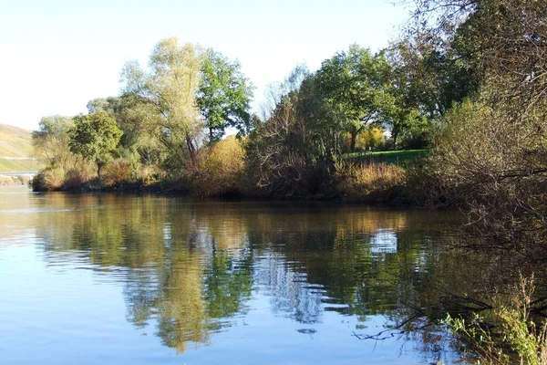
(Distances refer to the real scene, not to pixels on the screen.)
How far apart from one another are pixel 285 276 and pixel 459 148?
19.2 feet

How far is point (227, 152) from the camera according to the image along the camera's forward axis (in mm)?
58594

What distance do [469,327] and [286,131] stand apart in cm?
3880

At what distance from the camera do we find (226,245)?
23250 mm

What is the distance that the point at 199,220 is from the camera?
113 ft

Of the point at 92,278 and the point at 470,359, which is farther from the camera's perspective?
the point at 92,278

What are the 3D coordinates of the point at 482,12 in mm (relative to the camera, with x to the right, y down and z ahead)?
(3425, -2783, 10133)

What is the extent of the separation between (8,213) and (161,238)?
2072 centimetres

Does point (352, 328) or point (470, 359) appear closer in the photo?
point (470, 359)

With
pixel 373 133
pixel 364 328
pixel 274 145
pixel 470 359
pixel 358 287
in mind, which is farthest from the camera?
pixel 373 133

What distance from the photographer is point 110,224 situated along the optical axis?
109 ft

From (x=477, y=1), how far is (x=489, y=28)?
0.51m

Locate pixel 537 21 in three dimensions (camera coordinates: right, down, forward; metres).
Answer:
(3.96, -2.41, 9.28)

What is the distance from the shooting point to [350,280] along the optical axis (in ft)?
51.0

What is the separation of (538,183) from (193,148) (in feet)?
194

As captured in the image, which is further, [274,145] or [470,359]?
[274,145]

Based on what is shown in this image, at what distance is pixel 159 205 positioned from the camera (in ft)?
159

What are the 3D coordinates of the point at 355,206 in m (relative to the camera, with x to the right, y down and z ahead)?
(5.46, 1.62, 41.41)

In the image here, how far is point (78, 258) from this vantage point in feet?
67.3

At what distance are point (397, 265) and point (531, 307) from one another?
7.45 m

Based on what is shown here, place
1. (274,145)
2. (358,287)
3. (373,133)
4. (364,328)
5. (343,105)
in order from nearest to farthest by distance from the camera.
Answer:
(364,328), (358,287), (274,145), (343,105), (373,133)

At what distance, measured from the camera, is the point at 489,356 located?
9.26m

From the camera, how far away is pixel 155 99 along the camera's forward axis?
6706cm
